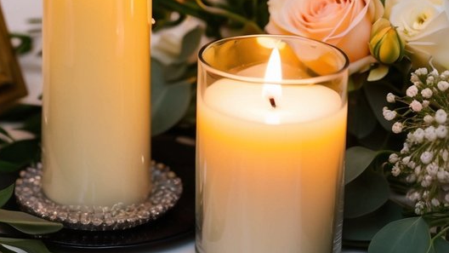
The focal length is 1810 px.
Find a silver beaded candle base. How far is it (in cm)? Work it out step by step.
Position in the image: (100, 214)
Edges: (18, 204), (181, 193)
Size in the image = √((181 - 18)² + (204 - 193)²) = 163 px
True size ≈ 9.2 cm
Depth = focal length × true size / size in the image = 1810 × 9.2 / 163 = 102.2 cm
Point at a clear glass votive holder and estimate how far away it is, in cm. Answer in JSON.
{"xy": [270, 178], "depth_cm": 92.6}
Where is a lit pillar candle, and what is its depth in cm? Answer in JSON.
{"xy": [95, 20], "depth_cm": 99.1}
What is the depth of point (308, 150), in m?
0.925
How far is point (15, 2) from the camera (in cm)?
136.3
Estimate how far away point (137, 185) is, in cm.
102.0
